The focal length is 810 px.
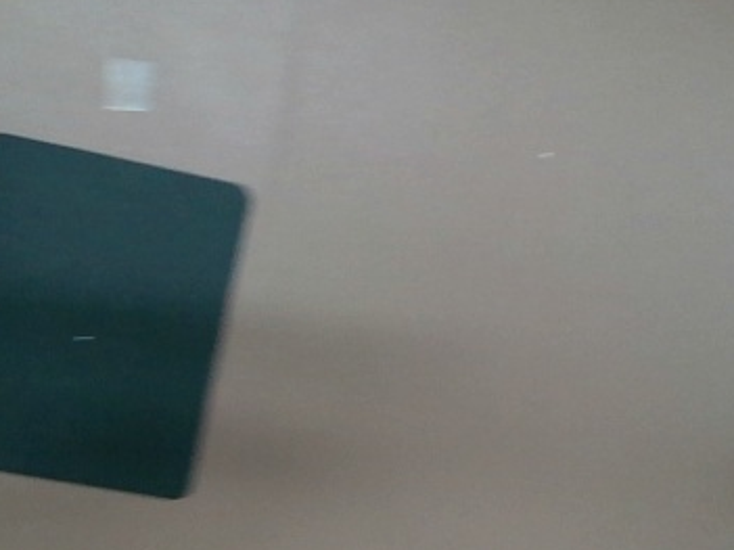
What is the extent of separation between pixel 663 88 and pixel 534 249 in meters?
0.135

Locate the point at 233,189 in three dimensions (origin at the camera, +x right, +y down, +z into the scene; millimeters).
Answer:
(-83, -53, 495)

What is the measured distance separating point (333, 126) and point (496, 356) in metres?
0.187

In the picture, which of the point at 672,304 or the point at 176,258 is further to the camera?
the point at 672,304

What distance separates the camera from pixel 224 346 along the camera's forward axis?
1.671 ft

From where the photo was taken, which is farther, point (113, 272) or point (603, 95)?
point (603, 95)

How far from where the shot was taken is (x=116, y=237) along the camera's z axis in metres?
0.483

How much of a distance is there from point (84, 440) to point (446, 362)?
0.784 ft

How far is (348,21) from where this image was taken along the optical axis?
0.498 m

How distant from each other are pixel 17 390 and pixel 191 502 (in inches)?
5.21

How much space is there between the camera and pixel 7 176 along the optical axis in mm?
465

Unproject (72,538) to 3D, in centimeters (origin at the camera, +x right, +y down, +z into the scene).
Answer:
(-19.0, 17.0, 50.4)

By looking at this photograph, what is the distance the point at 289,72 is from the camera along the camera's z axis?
495mm

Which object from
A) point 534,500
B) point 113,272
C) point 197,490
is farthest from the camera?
point 534,500

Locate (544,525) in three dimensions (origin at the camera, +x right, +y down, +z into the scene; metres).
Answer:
(0.123, 0.176, 0.575)

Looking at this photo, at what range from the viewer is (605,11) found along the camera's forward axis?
53.2cm

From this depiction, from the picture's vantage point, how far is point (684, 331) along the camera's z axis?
0.576m

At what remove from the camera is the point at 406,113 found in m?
0.514

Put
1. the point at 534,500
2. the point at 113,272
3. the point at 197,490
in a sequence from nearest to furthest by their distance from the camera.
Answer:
the point at 113,272 → the point at 197,490 → the point at 534,500

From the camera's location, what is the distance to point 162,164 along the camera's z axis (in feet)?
1.593

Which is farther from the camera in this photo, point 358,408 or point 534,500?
point 534,500

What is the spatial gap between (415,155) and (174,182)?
0.152 meters

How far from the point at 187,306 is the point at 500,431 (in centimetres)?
22.8
